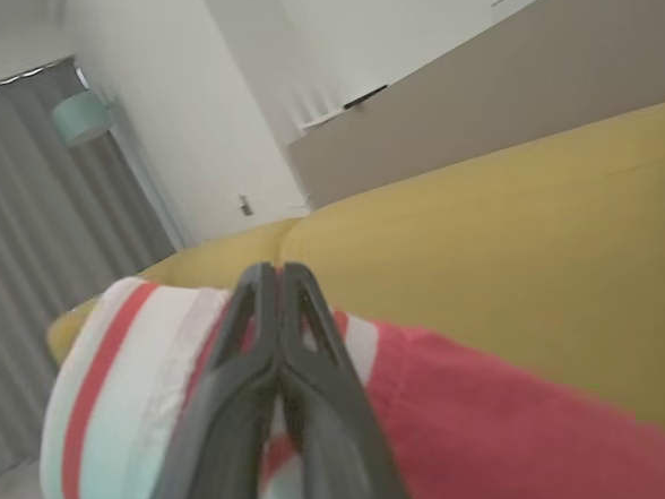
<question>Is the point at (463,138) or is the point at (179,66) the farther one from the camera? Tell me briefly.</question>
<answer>Probably the point at (179,66).</answer>
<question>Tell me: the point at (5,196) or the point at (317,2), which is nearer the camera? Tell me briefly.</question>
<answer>Should be the point at (317,2).</answer>
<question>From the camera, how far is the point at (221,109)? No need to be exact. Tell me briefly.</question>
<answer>Roughly 2.1 m from the viewpoint.</answer>
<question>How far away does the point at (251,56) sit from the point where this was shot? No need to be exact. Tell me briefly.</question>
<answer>That's 1.8 m.</answer>
